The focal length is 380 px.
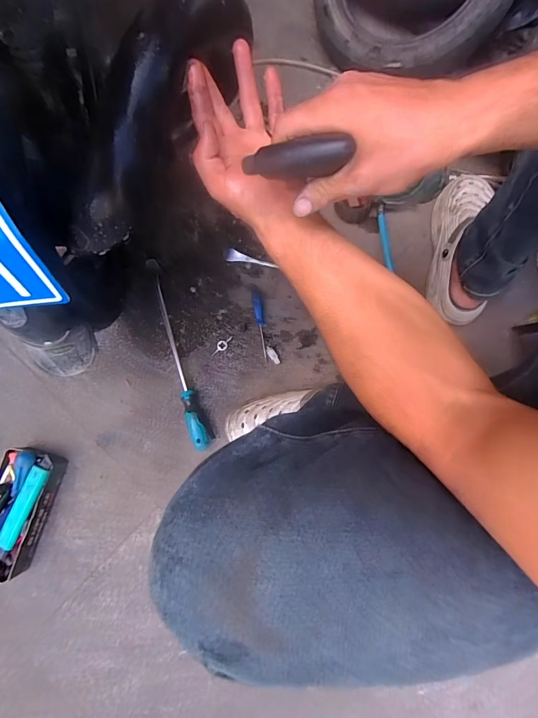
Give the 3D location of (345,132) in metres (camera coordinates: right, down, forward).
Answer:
(0.053, -0.158, 0.263)

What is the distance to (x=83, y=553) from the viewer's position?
0.617 meters

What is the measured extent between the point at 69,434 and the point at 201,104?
1.814 feet

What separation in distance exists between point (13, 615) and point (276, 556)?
657mm

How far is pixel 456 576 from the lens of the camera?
21.4cm

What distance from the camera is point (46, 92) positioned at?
39.2 centimetres

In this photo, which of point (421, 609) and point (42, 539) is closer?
point (421, 609)

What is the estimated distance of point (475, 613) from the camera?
8.41 inches

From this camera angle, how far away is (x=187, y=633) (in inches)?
7.60

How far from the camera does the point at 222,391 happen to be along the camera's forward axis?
2.242 ft

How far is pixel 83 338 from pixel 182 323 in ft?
0.756

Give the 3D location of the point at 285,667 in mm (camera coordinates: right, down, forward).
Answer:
(8, 149, 182)

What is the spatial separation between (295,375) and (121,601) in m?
0.471

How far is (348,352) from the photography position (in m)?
0.306

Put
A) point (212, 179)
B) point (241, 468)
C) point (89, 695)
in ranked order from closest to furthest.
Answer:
point (241, 468) → point (212, 179) → point (89, 695)

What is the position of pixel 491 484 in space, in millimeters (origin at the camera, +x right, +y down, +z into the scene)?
(128, 72, 216)

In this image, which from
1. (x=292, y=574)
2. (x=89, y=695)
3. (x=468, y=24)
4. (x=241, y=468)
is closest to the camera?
(x=292, y=574)

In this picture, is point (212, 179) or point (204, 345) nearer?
point (212, 179)

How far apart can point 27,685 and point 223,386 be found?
551mm

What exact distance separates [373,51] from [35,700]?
1.261 metres

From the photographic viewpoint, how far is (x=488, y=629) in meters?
0.217

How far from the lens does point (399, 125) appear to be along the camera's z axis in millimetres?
256

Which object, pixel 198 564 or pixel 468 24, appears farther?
pixel 468 24
